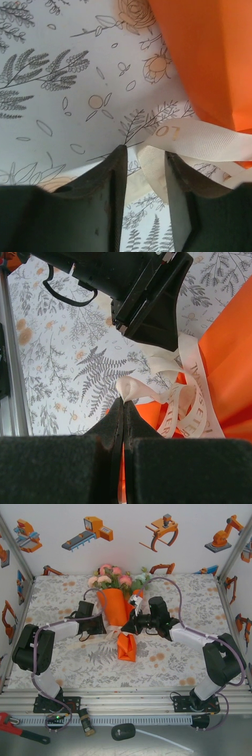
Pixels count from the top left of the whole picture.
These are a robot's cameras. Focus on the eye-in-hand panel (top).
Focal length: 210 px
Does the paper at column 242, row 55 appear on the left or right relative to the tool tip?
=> right
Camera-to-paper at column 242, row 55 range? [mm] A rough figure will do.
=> 88
